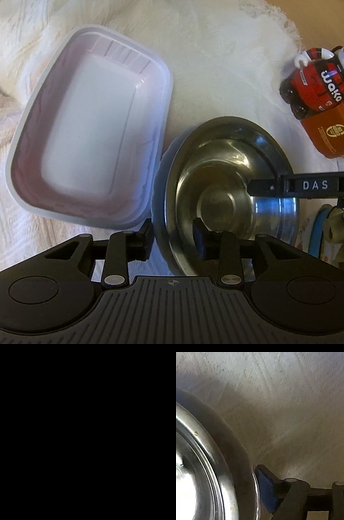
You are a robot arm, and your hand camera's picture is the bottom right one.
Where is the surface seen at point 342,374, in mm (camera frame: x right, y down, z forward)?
(80, -55, 200)

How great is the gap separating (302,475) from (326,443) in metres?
0.035

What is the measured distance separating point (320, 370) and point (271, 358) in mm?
47

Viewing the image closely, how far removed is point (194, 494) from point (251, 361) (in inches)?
4.77

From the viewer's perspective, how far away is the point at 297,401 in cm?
19.6

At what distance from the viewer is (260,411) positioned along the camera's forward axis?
0.194 meters

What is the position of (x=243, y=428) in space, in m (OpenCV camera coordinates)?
(-0.014, -0.006, 0.192)

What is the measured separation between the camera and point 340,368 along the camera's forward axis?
20.0cm

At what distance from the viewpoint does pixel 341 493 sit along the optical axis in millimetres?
86

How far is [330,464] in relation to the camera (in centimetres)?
19.7

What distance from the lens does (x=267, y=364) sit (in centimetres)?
19.5

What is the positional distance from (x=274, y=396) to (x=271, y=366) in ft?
0.087

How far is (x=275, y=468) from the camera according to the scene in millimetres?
193

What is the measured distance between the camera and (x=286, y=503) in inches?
3.13

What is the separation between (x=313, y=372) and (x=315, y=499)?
0.138 metres

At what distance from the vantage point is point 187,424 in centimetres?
11.7

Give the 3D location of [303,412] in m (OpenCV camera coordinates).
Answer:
(0.039, -0.020, 0.197)
